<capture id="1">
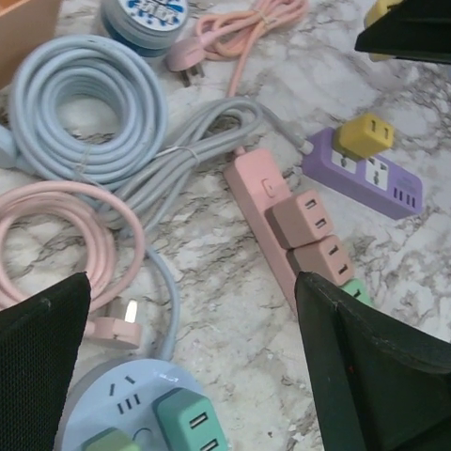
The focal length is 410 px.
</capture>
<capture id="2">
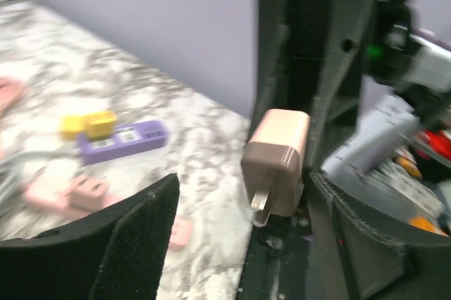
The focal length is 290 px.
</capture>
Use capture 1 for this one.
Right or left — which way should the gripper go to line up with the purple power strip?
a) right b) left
a
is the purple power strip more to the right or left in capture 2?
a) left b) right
a
